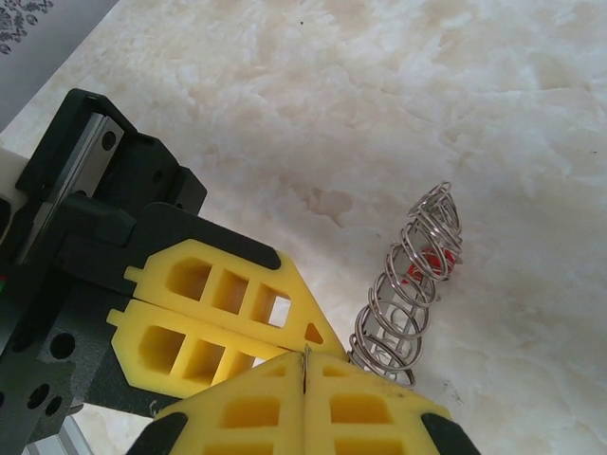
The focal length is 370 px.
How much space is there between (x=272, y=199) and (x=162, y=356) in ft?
0.786

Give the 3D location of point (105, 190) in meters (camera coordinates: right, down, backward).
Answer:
(-0.066, -0.014, -0.124)

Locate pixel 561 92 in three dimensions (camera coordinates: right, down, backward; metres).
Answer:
(0.192, -0.104, -0.275)

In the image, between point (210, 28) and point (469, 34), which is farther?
point (210, 28)

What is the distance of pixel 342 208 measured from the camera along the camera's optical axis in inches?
11.95

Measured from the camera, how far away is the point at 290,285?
0.353ft

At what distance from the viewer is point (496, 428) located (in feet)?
0.705

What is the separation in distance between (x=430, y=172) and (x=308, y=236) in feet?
0.352

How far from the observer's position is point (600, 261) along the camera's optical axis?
0.747ft

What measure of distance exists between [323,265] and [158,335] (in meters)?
0.199

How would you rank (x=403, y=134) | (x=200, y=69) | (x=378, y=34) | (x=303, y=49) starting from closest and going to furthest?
(x=403, y=134) < (x=378, y=34) < (x=303, y=49) < (x=200, y=69)

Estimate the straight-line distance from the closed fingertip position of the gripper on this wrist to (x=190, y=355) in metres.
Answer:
0.031

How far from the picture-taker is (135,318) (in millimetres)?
95

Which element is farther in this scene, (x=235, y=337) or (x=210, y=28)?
(x=210, y=28)

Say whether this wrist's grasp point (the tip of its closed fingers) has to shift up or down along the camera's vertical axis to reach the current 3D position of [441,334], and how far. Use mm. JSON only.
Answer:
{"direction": "down", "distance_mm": 32}

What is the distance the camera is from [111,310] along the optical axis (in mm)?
95

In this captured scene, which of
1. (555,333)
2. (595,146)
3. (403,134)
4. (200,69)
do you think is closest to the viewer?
(555,333)

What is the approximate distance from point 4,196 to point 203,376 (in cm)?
7.6

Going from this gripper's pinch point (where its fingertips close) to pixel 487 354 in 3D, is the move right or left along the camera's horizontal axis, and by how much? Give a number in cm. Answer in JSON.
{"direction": "right", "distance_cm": 11.4}

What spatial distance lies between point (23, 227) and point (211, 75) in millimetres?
368

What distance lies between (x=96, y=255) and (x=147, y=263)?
13mm

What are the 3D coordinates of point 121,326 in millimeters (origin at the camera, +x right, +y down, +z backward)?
(-46, 24, -94)

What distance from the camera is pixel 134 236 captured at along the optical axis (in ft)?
0.320

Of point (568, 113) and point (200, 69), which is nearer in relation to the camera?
point (568, 113)

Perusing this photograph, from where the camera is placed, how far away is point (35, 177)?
4.16 inches

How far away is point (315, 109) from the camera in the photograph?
0.352 m

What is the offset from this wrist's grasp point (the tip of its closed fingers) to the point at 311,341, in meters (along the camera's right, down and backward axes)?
(0.002, -0.004, -0.014)
